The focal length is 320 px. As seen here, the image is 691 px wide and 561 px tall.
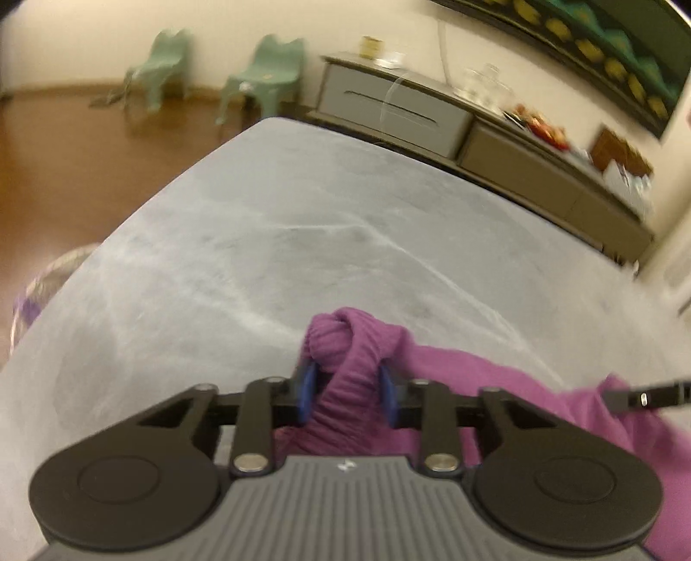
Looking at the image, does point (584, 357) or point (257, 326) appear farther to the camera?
point (584, 357)

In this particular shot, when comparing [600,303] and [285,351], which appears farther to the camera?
[600,303]

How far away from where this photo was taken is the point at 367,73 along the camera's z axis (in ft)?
3.554

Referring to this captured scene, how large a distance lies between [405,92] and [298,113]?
648mm

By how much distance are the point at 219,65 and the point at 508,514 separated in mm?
2183

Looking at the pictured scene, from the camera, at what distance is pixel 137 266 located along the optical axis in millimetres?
204

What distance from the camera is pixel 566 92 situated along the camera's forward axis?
1.078m

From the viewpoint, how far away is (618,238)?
1.142 meters

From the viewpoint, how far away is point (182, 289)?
203 mm

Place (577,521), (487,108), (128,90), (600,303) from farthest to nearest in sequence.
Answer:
(128,90), (487,108), (600,303), (577,521)

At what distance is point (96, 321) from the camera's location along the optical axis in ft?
0.546

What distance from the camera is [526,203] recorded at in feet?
4.029

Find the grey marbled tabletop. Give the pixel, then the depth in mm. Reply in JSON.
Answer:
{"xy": [302, 241], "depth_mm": 264}

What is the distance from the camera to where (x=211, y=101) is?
1643 mm

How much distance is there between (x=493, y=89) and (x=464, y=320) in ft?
4.306

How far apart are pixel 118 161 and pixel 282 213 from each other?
1377 mm

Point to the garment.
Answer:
(454, 380)

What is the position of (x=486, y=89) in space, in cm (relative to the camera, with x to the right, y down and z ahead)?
(59.0, -87.6, 106.9)

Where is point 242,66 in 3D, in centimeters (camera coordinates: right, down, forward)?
(-62.1, -133.6, 145.7)
